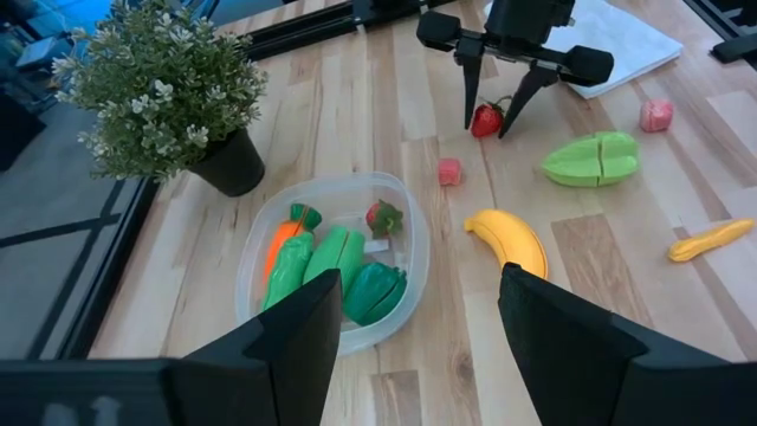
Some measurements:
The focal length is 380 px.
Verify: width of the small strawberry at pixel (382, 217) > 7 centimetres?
No.
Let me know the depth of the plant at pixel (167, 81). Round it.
34 centimetres.
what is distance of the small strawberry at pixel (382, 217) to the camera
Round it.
36 centimetres.
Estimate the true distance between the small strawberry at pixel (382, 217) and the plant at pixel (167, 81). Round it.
23 centimetres.
